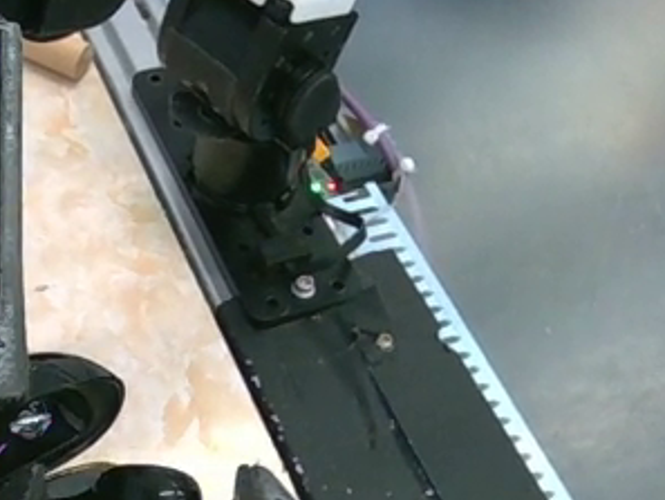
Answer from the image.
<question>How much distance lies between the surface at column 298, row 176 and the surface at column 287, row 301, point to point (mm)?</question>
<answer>~74 mm.</answer>
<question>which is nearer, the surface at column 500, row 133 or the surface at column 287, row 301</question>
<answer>The surface at column 287, row 301.</answer>
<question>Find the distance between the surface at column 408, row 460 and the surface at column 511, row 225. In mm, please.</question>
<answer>~185 mm.</answer>
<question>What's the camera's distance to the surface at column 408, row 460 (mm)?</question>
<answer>~503 mm.</answer>
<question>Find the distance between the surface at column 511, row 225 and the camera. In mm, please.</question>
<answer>~626 mm.</answer>
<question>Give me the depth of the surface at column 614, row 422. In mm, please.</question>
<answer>~551 mm.</answer>
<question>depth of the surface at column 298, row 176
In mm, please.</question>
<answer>~564 mm.</answer>
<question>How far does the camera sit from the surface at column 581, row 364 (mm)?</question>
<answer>~571 mm.</answer>
